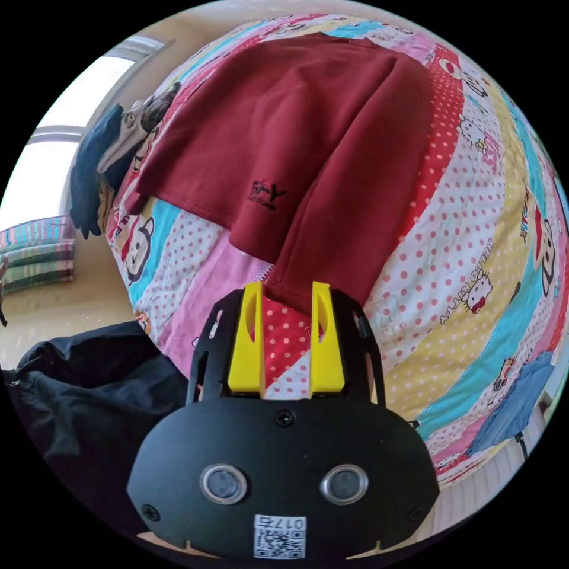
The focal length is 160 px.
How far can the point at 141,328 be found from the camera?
10.91 inches

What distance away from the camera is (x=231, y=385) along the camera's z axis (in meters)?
0.059

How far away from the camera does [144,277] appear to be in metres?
0.294

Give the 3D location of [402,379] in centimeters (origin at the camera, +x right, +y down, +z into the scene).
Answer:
(15.5, 11.8, 16.7)

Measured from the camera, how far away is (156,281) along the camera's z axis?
0.284m

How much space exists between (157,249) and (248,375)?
1.145 feet

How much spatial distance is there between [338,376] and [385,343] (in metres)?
0.147

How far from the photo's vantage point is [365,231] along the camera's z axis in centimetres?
14.8

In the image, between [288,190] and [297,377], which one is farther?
[297,377]

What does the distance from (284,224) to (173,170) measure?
29.3 centimetres

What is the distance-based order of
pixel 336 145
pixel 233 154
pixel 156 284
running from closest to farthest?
pixel 336 145 < pixel 233 154 < pixel 156 284

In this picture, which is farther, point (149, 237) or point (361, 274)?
point (149, 237)

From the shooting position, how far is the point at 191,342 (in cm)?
25.6

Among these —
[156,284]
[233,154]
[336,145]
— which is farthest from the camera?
[156,284]

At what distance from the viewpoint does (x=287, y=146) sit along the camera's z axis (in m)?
0.141

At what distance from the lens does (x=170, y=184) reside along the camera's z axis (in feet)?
0.788

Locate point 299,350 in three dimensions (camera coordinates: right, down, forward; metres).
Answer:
(0.017, 0.077, 0.202)

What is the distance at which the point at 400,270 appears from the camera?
0.155 meters

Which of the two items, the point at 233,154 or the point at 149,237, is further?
the point at 149,237

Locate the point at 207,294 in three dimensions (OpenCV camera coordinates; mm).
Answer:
(-123, 8, 244)

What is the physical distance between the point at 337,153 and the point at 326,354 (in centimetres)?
18.2

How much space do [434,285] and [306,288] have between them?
152 millimetres

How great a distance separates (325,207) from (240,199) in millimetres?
125
